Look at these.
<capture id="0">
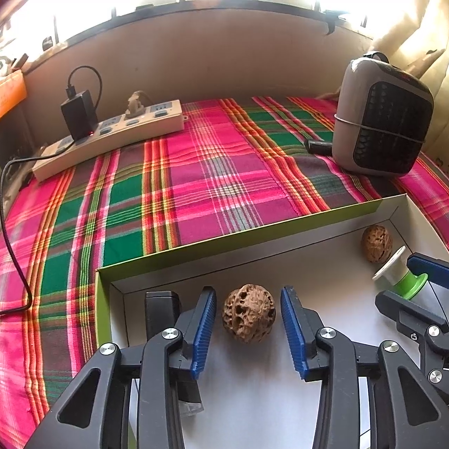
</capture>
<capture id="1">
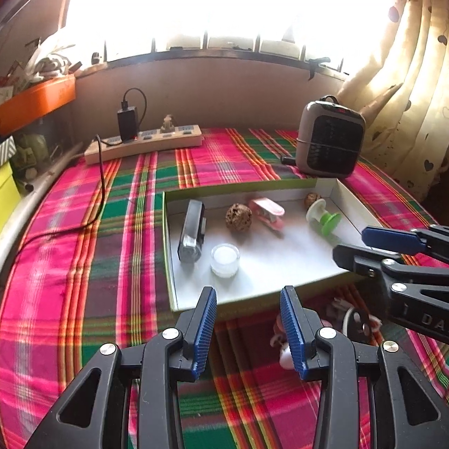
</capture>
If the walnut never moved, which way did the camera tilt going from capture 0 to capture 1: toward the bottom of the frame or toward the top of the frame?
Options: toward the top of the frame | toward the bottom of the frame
toward the bottom of the frame
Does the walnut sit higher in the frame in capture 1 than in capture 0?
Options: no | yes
yes
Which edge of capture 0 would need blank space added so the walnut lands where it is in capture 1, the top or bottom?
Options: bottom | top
bottom
